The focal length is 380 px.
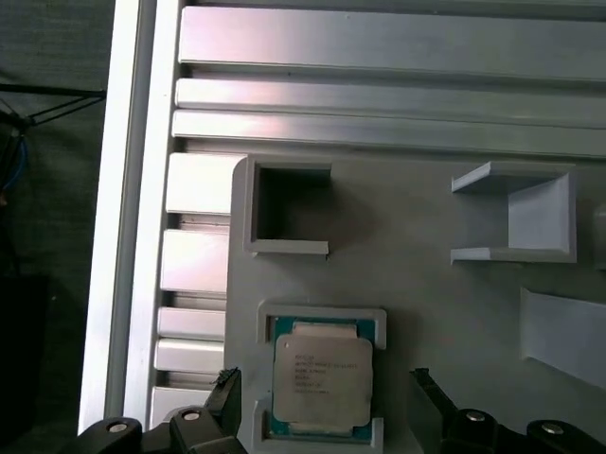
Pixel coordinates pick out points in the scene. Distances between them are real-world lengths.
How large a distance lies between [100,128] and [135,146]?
1039 mm

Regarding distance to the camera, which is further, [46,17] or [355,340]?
[46,17]

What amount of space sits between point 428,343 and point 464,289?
0.102 feet

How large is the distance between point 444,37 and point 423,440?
0.611 ft

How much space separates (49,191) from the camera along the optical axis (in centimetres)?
106.7

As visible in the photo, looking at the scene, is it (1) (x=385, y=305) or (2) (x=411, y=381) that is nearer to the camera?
(2) (x=411, y=381)

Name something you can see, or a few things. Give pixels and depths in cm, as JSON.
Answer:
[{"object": "cpu", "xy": [322, 384], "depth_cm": 16.3}, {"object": "grey fixture", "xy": [427, 304], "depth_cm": 17.9}]

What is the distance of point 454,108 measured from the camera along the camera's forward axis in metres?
0.192

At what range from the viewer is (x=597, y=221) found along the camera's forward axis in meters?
0.178

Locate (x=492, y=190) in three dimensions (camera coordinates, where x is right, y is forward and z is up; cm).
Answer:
(8.9, 17.3, 1.9)

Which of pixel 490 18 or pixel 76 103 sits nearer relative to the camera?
pixel 490 18

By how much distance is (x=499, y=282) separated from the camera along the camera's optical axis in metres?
0.179

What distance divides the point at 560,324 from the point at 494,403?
0.050m

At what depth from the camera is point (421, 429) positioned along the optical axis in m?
0.121

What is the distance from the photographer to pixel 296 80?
197mm

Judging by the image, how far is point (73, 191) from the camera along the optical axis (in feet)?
3.493

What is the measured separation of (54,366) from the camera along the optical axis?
1.025 metres

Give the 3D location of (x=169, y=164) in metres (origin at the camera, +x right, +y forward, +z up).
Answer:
(-0.069, 0.196, 0.035)
